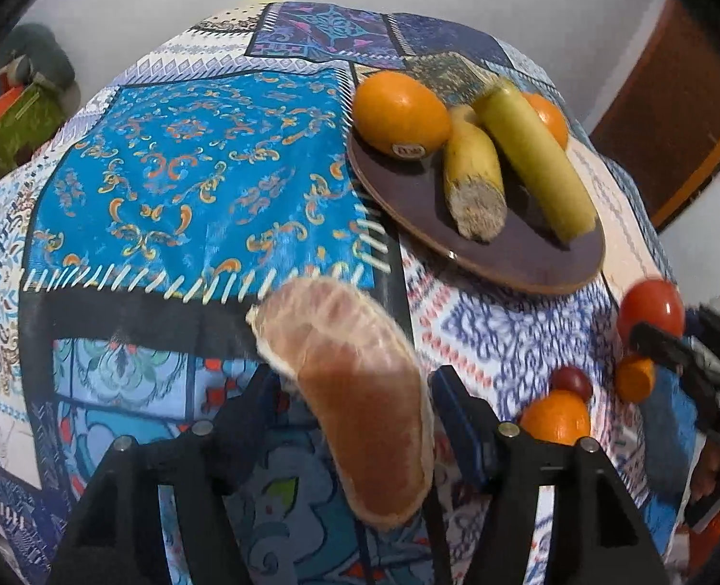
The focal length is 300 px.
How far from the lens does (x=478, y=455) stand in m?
0.066

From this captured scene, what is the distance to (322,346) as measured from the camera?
0.106 metres

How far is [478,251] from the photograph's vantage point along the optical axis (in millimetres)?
144

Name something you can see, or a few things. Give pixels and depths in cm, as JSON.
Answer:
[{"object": "brown plate", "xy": [526, 269], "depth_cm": 14.5}]

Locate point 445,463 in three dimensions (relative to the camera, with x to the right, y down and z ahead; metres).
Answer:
(0.036, 0.071, 0.104)

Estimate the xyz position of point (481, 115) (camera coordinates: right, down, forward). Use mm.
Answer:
(75, -109, 147)

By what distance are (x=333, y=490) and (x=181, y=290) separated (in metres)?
0.109

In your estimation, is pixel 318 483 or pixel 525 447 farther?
pixel 318 483

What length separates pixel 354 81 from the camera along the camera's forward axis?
0.785ft

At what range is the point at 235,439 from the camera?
7.3 centimetres

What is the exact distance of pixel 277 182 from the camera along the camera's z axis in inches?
5.89

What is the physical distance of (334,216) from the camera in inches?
5.59

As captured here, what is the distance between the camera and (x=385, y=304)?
5.17 inches

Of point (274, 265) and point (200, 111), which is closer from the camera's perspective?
point (274, 265)

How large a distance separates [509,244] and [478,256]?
3.4 centimetres

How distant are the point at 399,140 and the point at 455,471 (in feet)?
0.549

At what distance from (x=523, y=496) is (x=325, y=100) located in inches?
10.00

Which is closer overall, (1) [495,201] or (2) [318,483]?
(2) [318,483]
